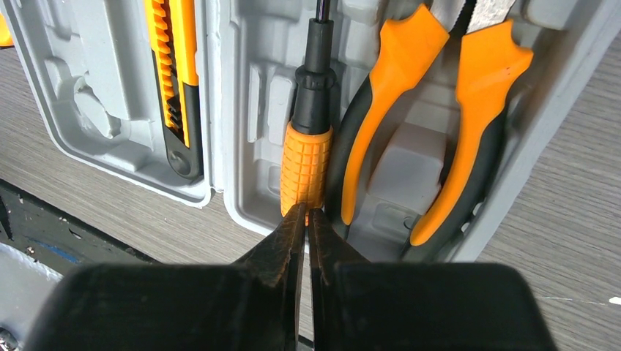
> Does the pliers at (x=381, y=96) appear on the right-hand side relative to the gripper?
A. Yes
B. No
A.
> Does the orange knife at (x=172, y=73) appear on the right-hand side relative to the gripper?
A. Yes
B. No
B.
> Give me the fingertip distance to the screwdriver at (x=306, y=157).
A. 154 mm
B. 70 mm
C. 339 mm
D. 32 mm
D.
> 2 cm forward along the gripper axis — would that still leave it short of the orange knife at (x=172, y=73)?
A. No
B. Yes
B.
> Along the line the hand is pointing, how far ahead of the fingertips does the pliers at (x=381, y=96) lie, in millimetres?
9 mm
